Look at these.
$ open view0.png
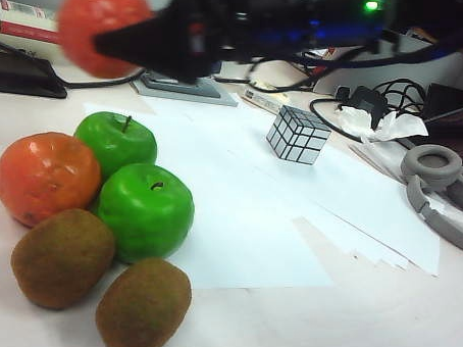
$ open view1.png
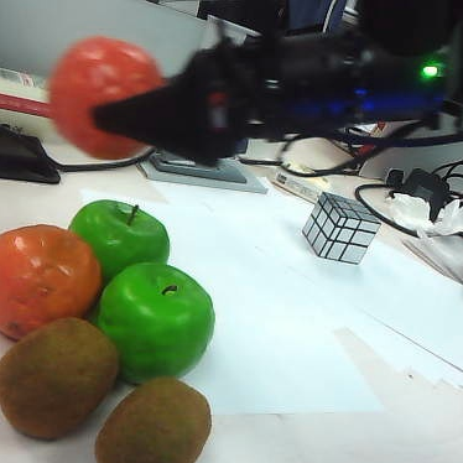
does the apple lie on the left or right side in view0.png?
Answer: left
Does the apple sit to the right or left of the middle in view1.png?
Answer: left
